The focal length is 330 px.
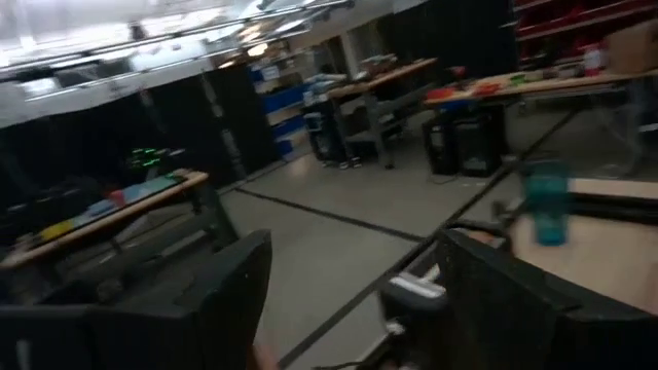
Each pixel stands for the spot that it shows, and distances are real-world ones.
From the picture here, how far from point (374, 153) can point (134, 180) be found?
9.125 feet

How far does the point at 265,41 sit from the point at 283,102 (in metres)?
0.995

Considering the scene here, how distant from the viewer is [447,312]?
411 millimetres

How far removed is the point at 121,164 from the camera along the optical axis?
265.3 centimetres

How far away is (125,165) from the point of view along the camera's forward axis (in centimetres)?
259.9

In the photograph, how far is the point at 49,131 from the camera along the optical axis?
2.555 m

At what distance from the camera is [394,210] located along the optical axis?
2.916 m

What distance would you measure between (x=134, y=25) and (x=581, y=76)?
480.1 centimetres

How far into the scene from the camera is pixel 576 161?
259.6 centimetres

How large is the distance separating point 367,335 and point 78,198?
2.157 meters

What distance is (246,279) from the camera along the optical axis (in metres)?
0.080

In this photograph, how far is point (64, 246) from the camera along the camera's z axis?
6.932 feet

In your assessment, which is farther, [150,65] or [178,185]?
[150,65]

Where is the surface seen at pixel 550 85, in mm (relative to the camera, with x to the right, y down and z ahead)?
(1630, -761, 2449)

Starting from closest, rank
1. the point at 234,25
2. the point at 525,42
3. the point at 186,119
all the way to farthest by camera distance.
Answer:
the point at 525,42 → the point at 186,119 → the point at 234,25

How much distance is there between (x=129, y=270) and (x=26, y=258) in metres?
0.688

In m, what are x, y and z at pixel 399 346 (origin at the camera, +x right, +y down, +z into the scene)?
(0.096, 0.223, 0.466)

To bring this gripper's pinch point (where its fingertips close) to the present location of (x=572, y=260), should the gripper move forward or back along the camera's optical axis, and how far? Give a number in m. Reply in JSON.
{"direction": "forward", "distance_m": 0.511}

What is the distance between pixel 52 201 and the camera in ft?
7.271

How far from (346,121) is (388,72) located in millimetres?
785

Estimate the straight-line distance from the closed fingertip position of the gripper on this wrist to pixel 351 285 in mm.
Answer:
2099

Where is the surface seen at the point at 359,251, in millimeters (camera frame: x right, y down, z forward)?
(209, 467, 2471)

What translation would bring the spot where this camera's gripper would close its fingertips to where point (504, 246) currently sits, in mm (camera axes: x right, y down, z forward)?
(242, 65, 372)

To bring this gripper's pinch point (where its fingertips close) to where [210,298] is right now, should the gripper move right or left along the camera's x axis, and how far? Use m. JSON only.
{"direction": "left", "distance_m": 0.033}

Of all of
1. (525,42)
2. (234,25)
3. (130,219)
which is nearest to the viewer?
(130,219)

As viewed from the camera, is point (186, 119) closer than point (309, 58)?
Yes

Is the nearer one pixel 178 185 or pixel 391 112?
pixel 178 185
